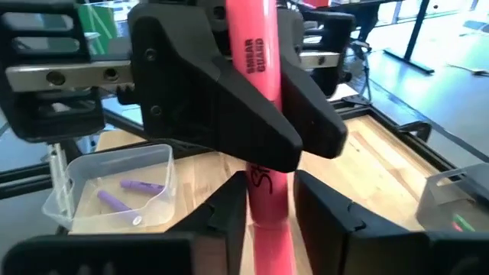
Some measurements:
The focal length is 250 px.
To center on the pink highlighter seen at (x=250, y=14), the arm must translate left.
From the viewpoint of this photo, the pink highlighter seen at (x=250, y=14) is 8.2 cm away.
